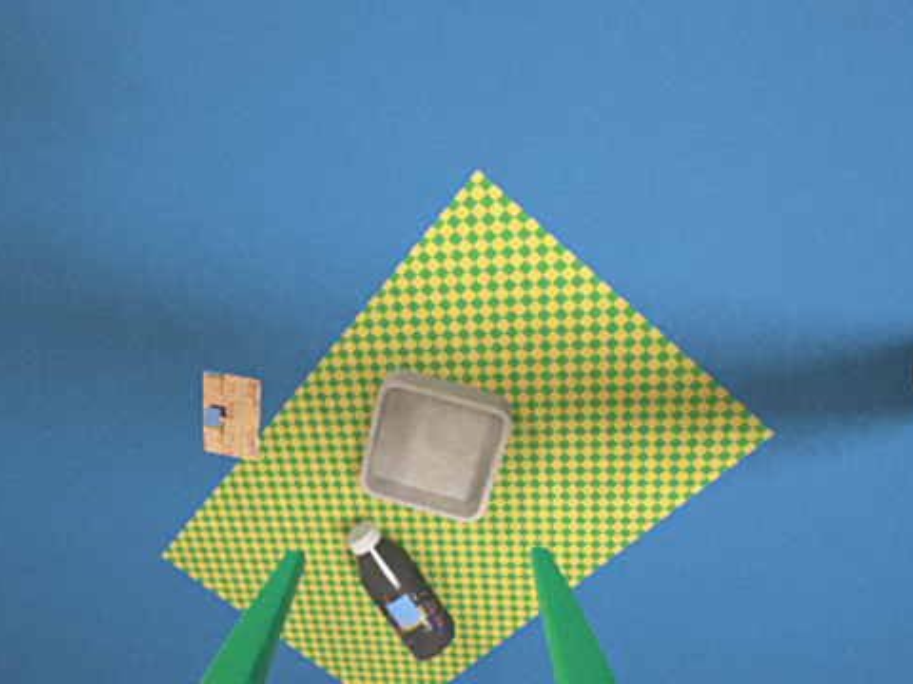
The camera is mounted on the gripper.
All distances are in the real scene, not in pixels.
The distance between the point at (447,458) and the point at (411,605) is 0.141 m.
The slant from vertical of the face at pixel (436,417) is 90°.
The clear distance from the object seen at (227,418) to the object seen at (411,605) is 0.112 m.
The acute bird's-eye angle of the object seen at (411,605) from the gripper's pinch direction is 61°.
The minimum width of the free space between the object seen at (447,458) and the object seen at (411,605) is 0.032 m.
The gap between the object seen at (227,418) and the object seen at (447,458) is 0.105 m.
